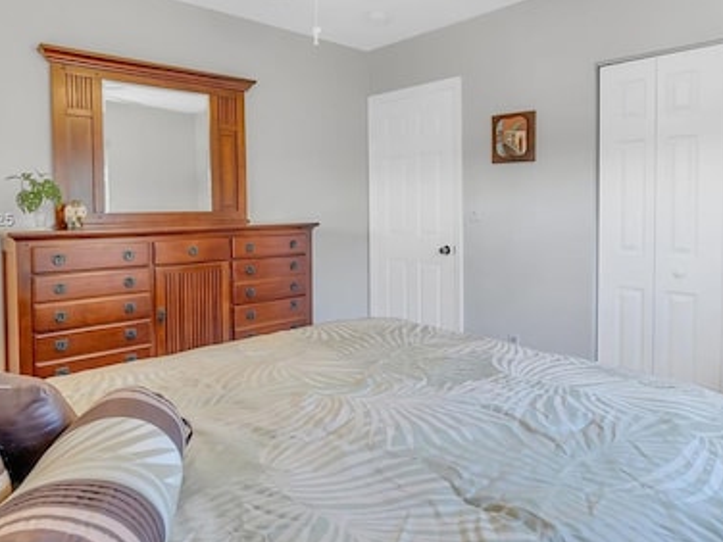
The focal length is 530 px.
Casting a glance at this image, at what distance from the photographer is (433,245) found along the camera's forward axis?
13.3 feet

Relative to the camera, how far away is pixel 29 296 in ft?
8.33

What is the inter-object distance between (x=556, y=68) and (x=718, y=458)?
2.71m

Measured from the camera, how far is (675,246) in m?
2.79

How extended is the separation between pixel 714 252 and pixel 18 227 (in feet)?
11.9

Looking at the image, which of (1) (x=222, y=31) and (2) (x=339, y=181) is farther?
(2) (x=339, y=181)

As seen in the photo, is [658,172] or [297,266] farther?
[297,266]

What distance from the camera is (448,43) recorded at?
12.3ft

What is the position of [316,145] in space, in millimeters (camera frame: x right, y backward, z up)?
(-350, -4147, 1006)

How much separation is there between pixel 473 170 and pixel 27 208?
8.88ft

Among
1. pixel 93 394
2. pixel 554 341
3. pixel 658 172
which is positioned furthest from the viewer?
pixel 554 341

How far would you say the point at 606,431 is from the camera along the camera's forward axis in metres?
1.17

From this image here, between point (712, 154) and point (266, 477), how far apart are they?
2.68 m

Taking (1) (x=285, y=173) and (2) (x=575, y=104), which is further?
(1) (x=285, y=173)

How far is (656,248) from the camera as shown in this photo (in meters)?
2.86

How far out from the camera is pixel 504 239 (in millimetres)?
3594

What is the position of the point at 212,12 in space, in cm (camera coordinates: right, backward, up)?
(-100, -348, 175)

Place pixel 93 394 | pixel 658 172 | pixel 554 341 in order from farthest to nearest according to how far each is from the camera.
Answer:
pixel 554 341
pixel 658 172
pixel 93 394

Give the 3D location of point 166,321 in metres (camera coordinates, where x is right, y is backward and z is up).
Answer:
(-1.05, -2.98, -0.26)

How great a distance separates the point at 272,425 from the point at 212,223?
2.52 meters

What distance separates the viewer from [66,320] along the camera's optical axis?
8.69 ft

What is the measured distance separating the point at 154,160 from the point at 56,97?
624 mm

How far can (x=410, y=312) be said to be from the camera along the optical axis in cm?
429
